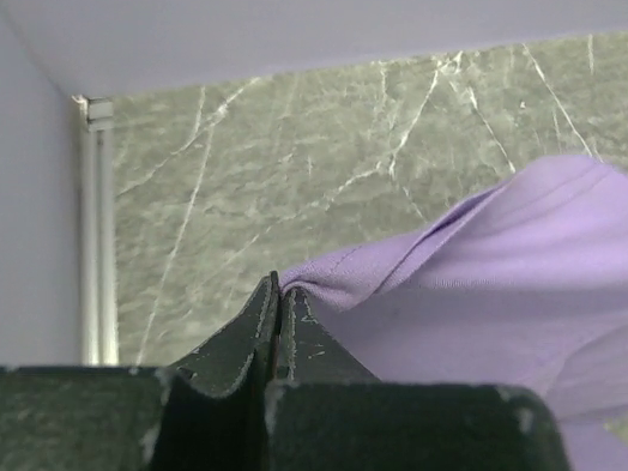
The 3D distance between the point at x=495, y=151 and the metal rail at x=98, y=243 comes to 470 millimetres.
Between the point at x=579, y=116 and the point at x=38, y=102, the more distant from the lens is the point at x=579, y=116.
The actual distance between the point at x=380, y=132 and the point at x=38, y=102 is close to 381 millimetres.
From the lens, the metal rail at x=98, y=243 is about 517 millimetres away.
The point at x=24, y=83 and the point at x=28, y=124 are 43 millimetres apart.
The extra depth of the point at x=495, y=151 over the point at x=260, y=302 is 439 millimetres.
